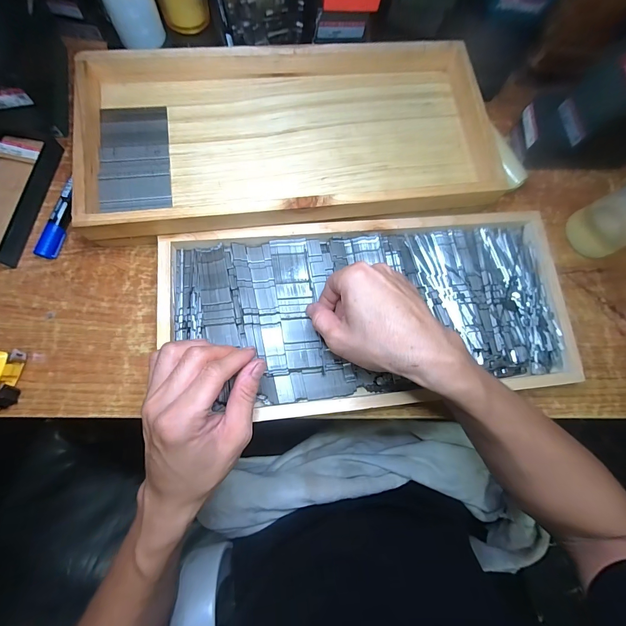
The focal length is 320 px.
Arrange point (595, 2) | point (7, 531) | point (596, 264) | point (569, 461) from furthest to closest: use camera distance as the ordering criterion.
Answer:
point (7, 531) > point (596, 264) > point (595, 2) > point (569, 461)

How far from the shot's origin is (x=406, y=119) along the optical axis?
0.38m

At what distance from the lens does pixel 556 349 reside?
1.140 ft

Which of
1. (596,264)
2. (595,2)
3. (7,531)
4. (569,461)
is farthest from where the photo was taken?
(7,531)

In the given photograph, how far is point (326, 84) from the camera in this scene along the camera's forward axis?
14.90 inches

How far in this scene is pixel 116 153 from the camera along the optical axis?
1.108 ft

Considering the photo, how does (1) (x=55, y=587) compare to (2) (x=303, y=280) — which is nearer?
(2) (x=303, y=280)

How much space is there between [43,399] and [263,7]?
0.47 meters

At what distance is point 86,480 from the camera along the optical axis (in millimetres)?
632

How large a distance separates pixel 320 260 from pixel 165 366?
0.19 meters

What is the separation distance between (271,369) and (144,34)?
16.33 inches

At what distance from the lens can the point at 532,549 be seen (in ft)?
1.50

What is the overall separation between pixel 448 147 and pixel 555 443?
32.9 cm

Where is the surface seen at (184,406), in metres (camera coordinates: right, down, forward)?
(-0.090, 0.066, 0.226)

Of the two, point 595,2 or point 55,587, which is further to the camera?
point 55,587

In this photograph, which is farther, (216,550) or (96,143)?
(216,550)

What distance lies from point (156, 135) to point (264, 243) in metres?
0.17

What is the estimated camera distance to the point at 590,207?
381 millimetres

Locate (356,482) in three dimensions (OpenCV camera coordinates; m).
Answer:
(0.063, 0.247, 0.469)

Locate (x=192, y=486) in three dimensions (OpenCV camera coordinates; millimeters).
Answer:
(-90, 130, 242)

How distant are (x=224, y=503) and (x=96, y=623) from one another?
203 millimetres

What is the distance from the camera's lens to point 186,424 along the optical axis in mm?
223

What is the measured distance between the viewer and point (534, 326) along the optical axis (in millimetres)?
349
